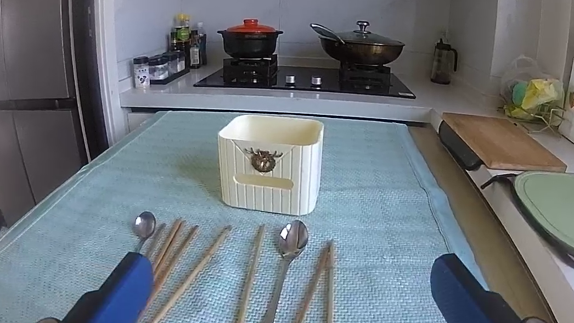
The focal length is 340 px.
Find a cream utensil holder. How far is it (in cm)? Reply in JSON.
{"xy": [269, 157], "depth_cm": 50.9}
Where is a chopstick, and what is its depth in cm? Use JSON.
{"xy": [260, 234], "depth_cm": 48.7}
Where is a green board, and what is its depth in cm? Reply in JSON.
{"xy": [568, 206], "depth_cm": 41.1}
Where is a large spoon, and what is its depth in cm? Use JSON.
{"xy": [294, 236], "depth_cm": 46.6}
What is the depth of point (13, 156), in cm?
116.7
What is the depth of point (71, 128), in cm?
105.3
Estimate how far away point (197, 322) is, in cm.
33.8
